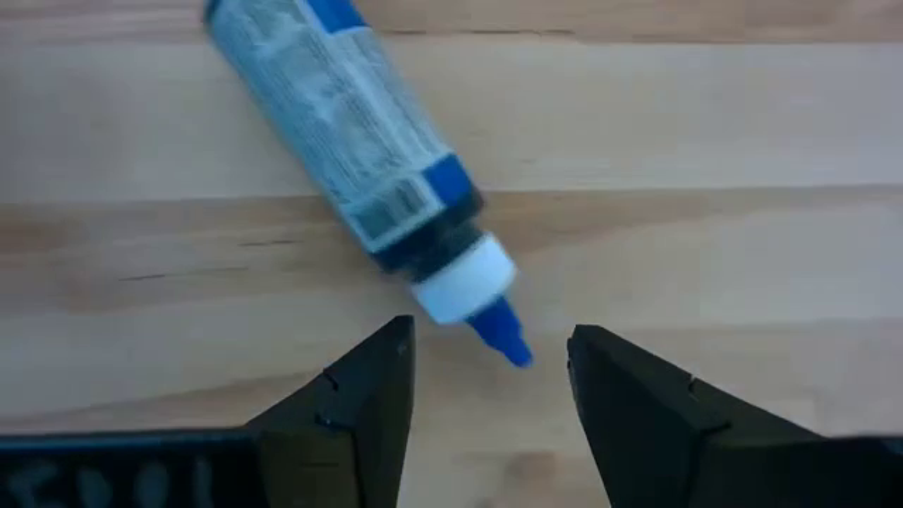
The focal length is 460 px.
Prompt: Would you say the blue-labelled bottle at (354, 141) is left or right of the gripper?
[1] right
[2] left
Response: [2] left

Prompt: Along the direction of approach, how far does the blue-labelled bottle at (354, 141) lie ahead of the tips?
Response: 15 mm

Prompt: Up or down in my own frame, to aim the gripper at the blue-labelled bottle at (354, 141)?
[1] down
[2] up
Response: [2] up

